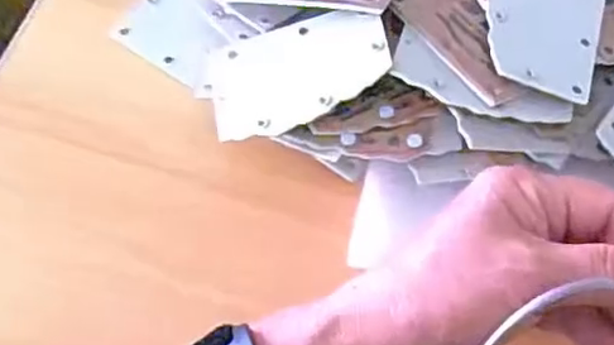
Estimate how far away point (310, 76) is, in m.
0.34
